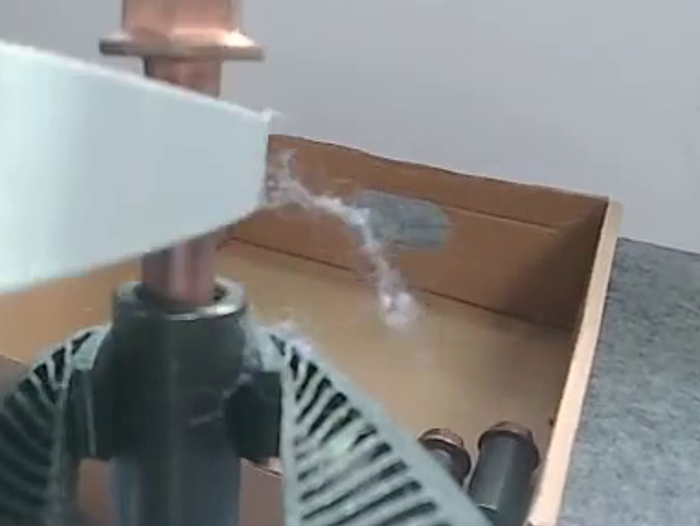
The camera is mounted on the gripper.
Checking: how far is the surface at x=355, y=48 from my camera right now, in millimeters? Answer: 452 millimeters
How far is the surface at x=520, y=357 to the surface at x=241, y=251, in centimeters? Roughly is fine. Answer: 14 centimeters
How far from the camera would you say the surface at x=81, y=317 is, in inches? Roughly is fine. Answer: 12 inches
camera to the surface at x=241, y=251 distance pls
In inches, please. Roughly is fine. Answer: 16 inches
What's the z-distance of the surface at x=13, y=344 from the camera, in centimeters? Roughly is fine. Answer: 27 centimeters
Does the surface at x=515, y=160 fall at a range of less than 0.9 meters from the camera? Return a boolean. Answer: true
